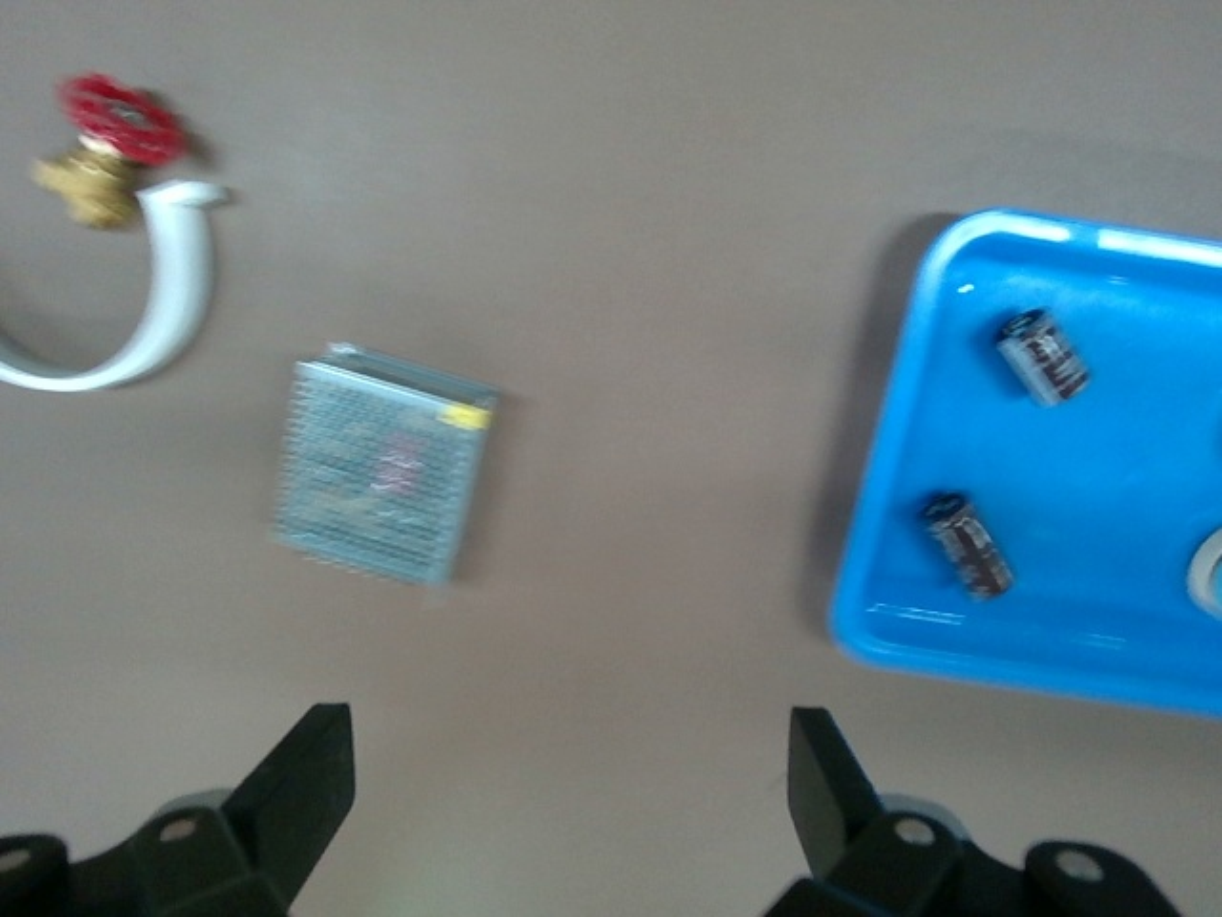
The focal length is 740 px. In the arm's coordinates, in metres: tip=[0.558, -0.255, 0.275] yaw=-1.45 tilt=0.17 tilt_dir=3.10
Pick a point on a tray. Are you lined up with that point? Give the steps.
Tray: at (898, 480)
Where the gripper would land: (612, 449)
Gap right in the image ≈ 0.170 m
Gap up in the image ≈ -0.021 m
Image right, in the arm's axes = (cos(yaw), sin(yaw)) = (cos(-1.45), sin(-1.45)) = (0.121, -0.993)
Image up, in the arm's axes = (-sin(yaw), cos(yaw)) = (0.993, 0.121)
Move = gap right × image right + gap up × image up = 0.170 × (0.121, -0.993) + (-0.021) × (0.993, 0.121) = (0.000, -0.171) m
Goal = tip + move = (0.558, -0.255) + (0.000, -0.171) = (0.558, -0.426) m
Length of the move = √(0.000² + (-0.171)²) = 0.171 m
Lined up (within 0.02 m)? 0.171 ≥ 0.02, so no
